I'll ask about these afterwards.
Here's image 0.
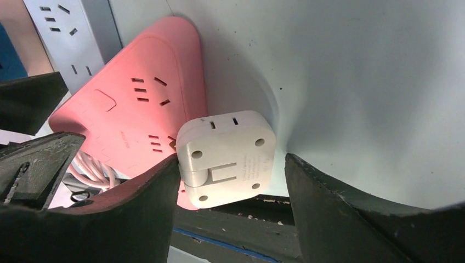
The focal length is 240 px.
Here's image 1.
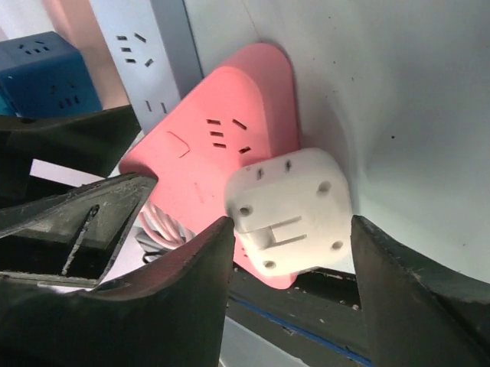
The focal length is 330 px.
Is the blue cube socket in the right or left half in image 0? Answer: left
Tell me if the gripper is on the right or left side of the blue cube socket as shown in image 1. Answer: right
